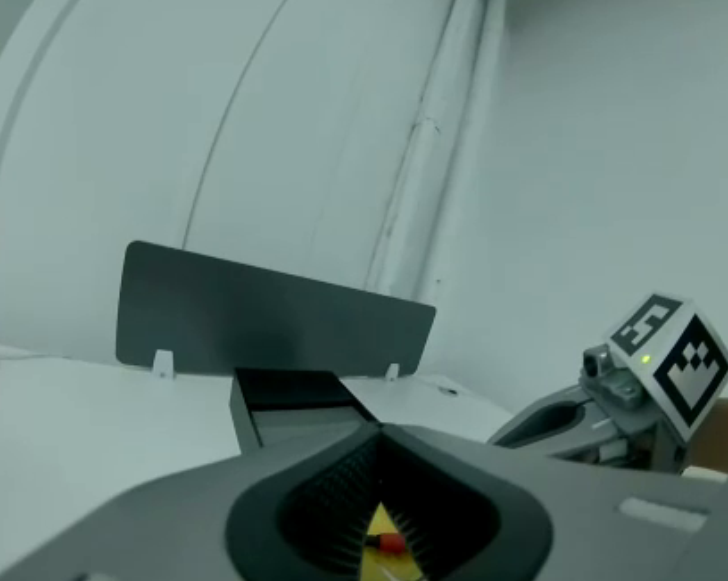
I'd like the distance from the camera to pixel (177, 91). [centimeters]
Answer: about 44.3 centimeters
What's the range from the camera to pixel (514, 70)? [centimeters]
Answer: about 99.2 centimeters
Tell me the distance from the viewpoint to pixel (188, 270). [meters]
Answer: about 0.448 meters
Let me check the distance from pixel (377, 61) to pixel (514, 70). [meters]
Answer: about 0.860 meters
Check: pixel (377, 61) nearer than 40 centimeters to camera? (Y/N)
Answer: N
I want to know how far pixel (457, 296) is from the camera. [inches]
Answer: about 42.1 inches
